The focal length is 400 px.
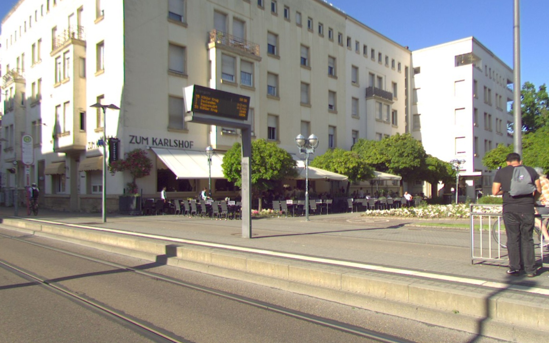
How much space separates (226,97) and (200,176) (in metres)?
14.5

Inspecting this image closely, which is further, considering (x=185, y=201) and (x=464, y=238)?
(x=185, y=201)

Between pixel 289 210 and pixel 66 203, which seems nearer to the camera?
pixel 289 210

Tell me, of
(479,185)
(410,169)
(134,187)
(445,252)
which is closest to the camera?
(445,252)

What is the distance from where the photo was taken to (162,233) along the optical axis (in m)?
11.9

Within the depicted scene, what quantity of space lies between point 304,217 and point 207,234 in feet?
35.3

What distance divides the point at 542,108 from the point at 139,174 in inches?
2732

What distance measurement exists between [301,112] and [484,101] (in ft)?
87.5

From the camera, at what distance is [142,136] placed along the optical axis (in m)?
24.4

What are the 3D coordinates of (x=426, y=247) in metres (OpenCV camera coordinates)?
(3.29, 1.60, 8.27)

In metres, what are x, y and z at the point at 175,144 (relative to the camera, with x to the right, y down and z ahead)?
(-6.24, -1.66, 25.96)

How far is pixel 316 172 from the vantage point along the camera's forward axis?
83.5 feet

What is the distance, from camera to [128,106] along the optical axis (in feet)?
78.6

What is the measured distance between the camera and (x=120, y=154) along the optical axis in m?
23.8

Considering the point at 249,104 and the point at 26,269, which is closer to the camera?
the point at 26,269

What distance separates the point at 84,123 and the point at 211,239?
70.7ft

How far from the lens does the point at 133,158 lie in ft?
76.1

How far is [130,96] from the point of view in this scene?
2406cm

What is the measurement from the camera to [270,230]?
1309cm

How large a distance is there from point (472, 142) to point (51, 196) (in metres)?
41.8

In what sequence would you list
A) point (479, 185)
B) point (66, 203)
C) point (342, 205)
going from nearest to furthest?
point (342, 205), point (66, 203), point (479, 185)

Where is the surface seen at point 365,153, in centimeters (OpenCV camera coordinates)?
(822, -157, 3524)

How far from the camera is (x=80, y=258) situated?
9.50 metres
